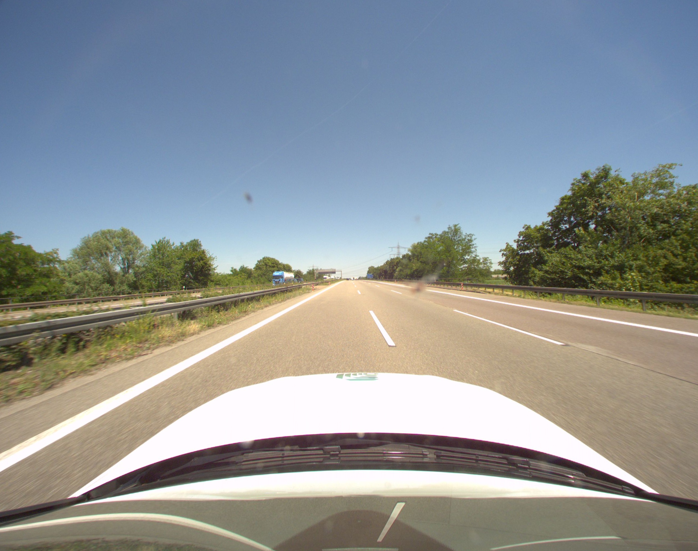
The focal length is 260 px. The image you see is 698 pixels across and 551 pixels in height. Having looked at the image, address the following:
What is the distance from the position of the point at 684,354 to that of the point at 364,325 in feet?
22.0

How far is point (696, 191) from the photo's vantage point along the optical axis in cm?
1796

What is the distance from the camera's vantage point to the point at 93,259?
4071 cm

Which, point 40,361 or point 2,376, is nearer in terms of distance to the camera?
point 2,376

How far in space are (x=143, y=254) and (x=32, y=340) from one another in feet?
160

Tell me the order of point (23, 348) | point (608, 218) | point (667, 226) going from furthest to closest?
point (608, 218) > point (667, 226) > point (23, 348)

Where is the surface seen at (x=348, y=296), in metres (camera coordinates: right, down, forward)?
(-0.45, 1.71, 19.93)

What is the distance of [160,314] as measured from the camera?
7389 millimetres

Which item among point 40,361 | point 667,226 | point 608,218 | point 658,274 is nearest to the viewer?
point 40,361

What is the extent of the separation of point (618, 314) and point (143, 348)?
14874 mm

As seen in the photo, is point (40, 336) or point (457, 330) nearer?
point (40, 336)

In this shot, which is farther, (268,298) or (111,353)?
(268,298)

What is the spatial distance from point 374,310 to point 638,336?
8.11m

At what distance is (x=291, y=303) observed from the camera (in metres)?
15.7

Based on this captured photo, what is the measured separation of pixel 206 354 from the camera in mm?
5323

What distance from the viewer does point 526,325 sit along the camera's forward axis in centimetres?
786

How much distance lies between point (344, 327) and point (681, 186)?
28176 millimetres

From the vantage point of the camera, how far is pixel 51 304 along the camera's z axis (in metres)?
20.6

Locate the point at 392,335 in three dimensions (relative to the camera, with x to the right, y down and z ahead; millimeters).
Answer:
(992, 1562, 6757)

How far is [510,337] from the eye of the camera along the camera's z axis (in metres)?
6.32

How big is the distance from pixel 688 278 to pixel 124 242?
6233cm

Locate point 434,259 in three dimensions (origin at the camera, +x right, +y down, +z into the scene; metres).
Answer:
(17.03, -3.03, 55.30)

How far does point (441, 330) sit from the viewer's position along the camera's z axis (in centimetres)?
725
